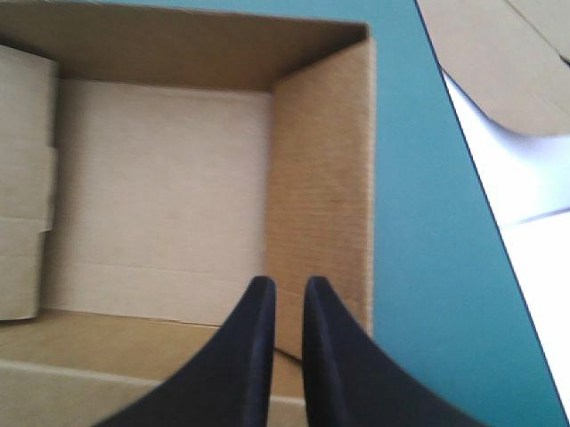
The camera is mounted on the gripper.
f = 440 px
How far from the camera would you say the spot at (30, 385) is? Depth: 23.1 cm.
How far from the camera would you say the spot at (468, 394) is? About 31.7 cm from the camera.
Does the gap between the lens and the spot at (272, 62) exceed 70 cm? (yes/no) no
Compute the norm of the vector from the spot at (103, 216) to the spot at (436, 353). Just about 26.7 cm.
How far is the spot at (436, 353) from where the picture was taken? 32.1 cm from the camera.
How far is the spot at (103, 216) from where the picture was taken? Its depth is about 33.6 cm.
